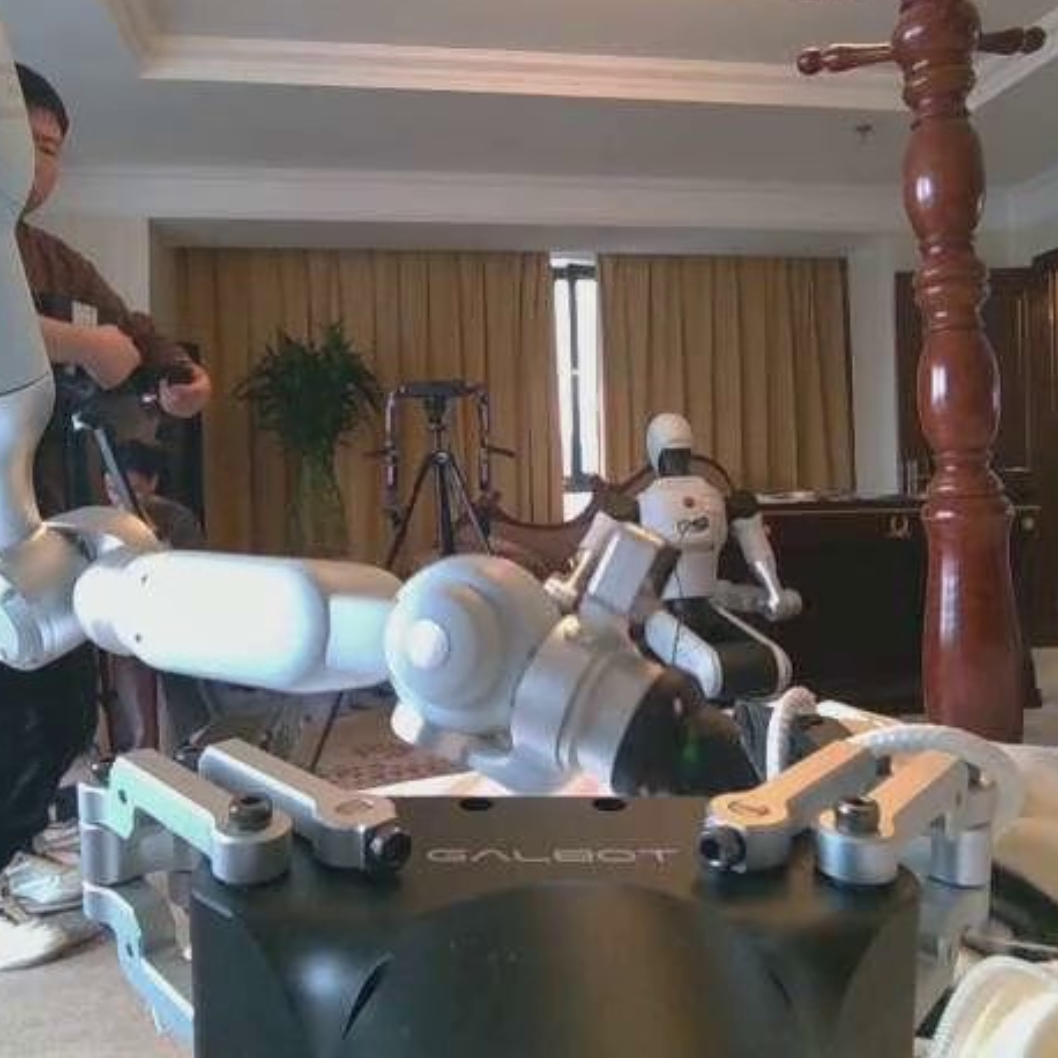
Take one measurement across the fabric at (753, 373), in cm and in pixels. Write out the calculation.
Actual size ~ 151.8 cm
Endpoints: (606, 373), (848, 373)
Size in the image = 848 - 606 = 242 px
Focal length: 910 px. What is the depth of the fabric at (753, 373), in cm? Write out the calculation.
Depth = focal length * actual size / size in the image = 910 * 151.8 / 242 = 570.8 cm
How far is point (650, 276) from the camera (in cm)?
540.3
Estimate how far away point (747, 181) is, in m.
4.81
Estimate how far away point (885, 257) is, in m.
5.04
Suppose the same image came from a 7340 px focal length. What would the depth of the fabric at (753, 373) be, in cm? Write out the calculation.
Depth = focal length * actual size / size in the image = 7340 * 151.8 / 242 = 4604.2 cm
